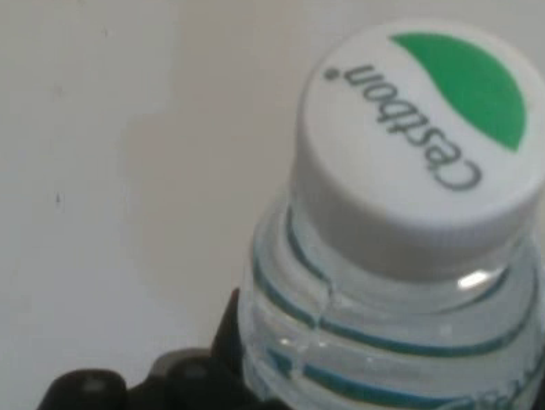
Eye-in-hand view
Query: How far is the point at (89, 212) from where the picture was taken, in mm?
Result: About 481 millimetres from the camera.
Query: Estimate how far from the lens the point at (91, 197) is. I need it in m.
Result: I'd say 0.486 metres.
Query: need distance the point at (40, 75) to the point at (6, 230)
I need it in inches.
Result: The distance is about 4.3 inches.
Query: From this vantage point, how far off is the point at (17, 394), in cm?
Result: Its depth is about 43.6 centimetres.
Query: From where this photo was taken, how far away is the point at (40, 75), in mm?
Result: The point at (40, 75) sits about 526 millimetres away.
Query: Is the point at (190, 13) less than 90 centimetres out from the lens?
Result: yes
